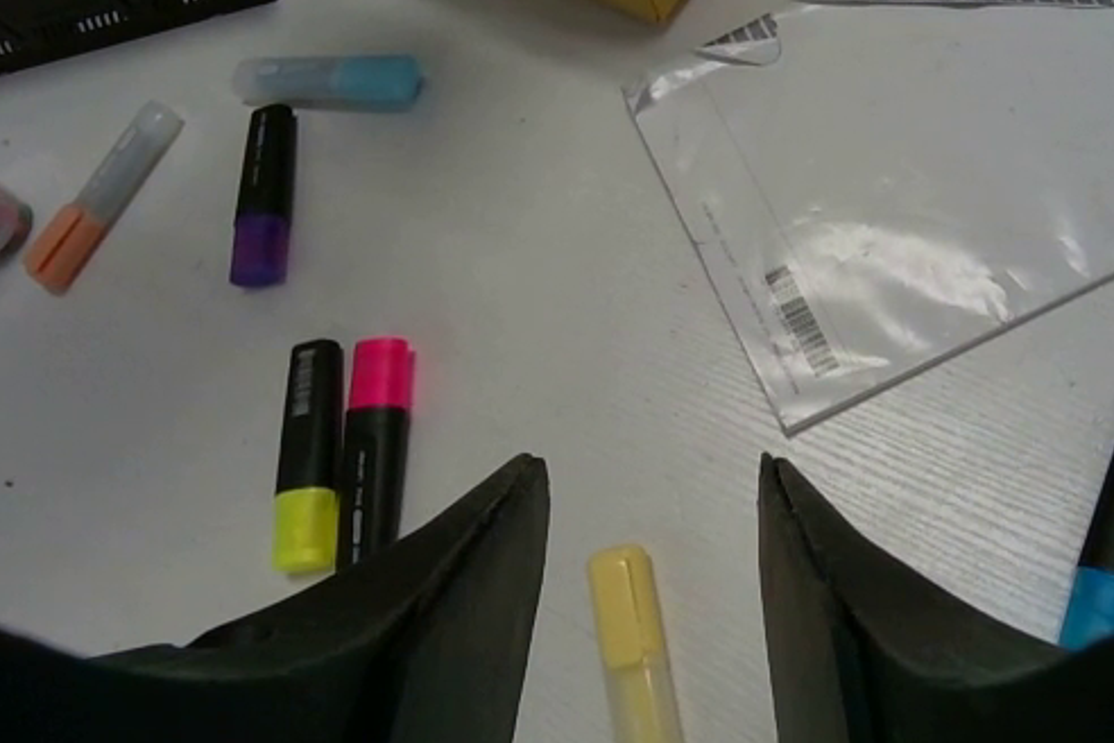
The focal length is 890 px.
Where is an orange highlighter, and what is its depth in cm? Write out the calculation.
Position in the image: (82, 225)
Edges: (38, 282), (168, 108)
Size in the image = sqrt((168 - 38)^2 + (282 - 108)^2) = 217 px
Physical size: about 11.8 cm
Depth = focal length * physical size / size in the image = 890 * 11.8 / 217 = 48.4 cm
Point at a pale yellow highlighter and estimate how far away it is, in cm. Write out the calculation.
Position in the image: (621, 571)
Edges: (613, 725), (678, 714)
Size in the image = sqrt((678 - 613)^2 + (725 - 714)^2) = 66 px
Physical size: about 2.4 cm
Depth = focal length * physical size / size in the image = 890 * 2.4 / 66 = 32.4 cm
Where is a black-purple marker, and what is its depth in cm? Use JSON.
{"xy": [268, 175], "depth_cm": 45.0}
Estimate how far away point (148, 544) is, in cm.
41.1
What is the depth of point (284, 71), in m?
0.473
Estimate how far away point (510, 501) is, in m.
0.119
